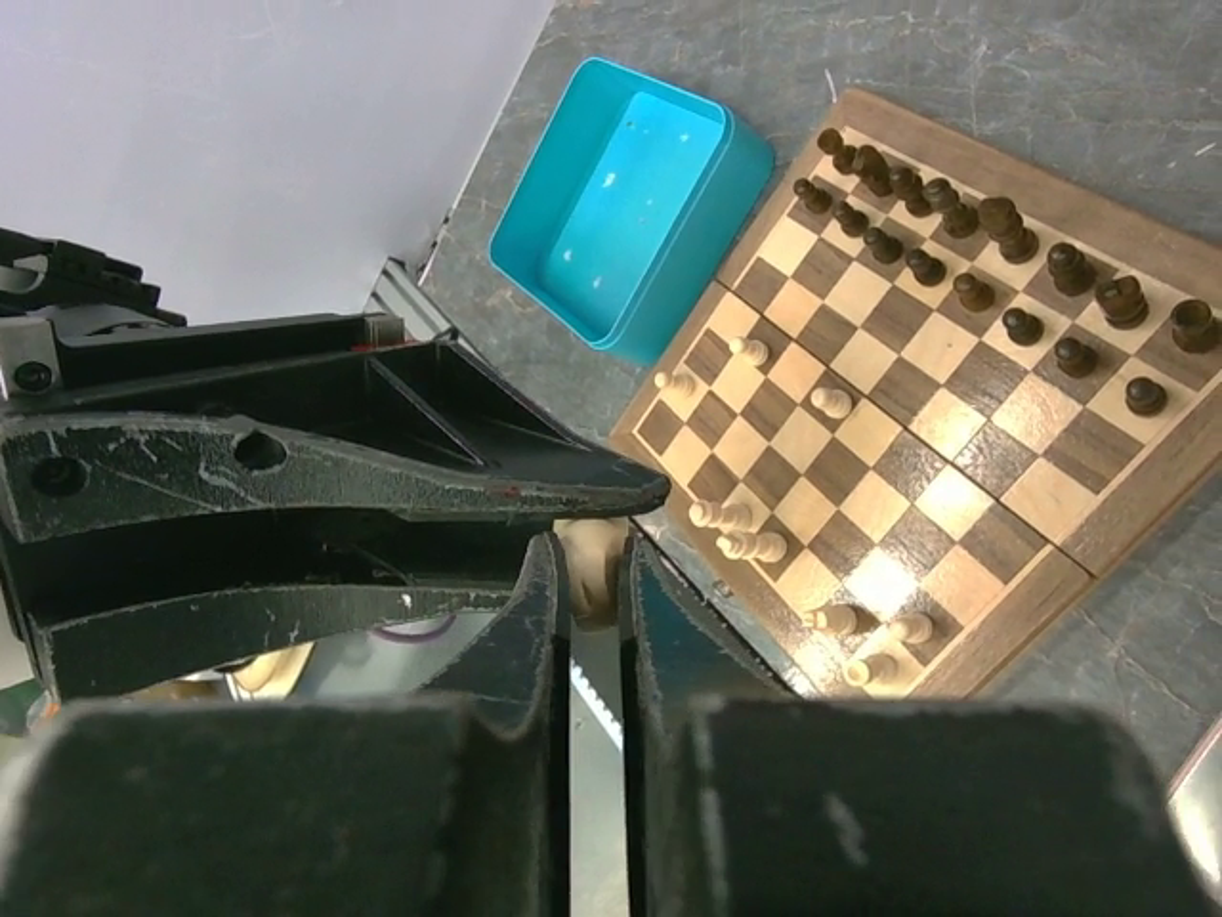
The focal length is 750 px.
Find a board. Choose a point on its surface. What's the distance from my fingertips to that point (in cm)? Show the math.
Where the fingertips would meet: pixel (596, 551), depth ≈ 14.9 cm
Board: pixel (986, 482), depth ≈ 37.6 cm
Forward = object depth - fingertip depth = 37.6 - 14.9 = 22.7 cm
Right of the fingertips ≈ 19.4 cm
Down from the fingertips ≈ -0.7 cm
Distance = √(forward² + right² + down²) = √(22.7² + 19.4² + (-0.7)²) = 29.9 cm
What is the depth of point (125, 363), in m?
0.157
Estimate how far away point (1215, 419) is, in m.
0.318
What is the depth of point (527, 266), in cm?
66.4
